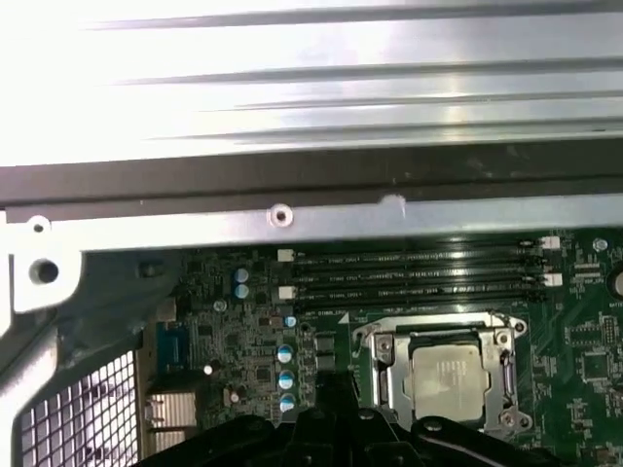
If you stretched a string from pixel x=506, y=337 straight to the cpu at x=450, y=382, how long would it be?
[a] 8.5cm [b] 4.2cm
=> b
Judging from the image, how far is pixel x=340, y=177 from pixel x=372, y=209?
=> 0.9cm
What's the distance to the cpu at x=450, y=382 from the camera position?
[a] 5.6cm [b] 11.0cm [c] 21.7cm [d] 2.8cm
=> c
